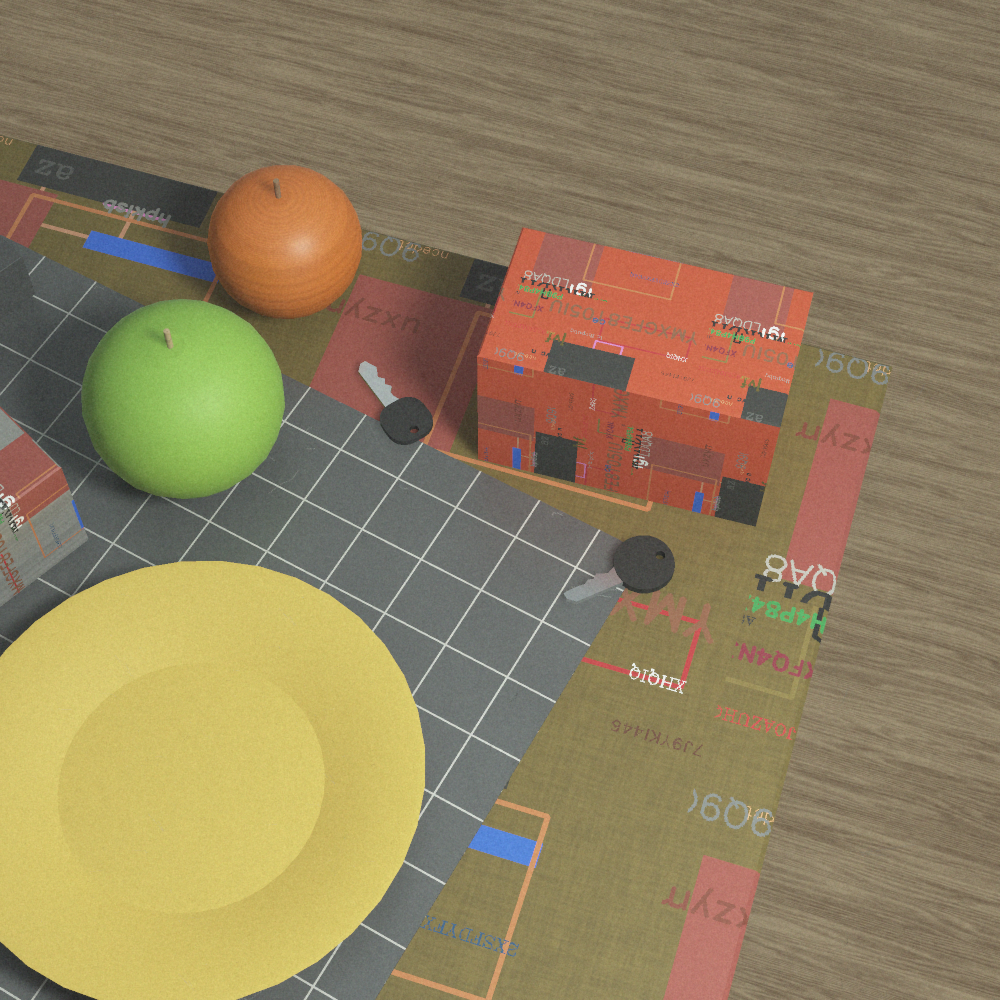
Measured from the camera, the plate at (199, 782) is 716 mm away.
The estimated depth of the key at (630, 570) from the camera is 764 mm.
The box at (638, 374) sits 724 mm from the camera.
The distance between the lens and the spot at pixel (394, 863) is 686 mm.
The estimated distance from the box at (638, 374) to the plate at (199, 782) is 230 mm.
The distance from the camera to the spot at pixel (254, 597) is 745 mm.
